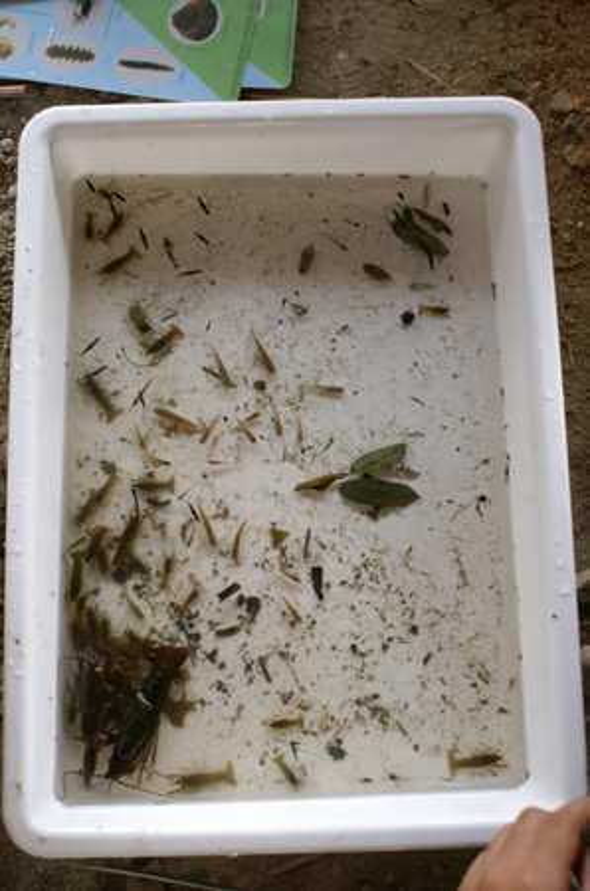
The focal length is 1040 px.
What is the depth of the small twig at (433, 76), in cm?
71.9
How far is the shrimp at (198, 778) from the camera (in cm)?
59.5
